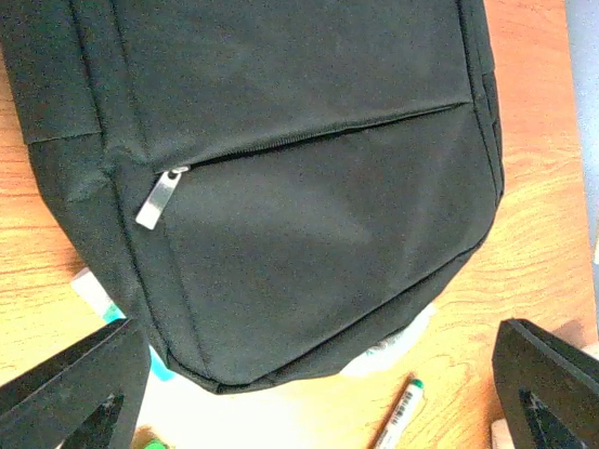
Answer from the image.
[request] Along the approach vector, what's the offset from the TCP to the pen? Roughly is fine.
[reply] 15 cm
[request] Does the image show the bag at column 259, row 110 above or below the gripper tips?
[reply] above
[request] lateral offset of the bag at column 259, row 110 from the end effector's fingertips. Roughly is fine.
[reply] 3 cm to the left
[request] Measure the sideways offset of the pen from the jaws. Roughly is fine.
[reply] 7 cm to the right
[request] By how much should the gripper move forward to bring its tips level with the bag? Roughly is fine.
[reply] 13 cm
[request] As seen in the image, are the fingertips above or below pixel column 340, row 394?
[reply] above
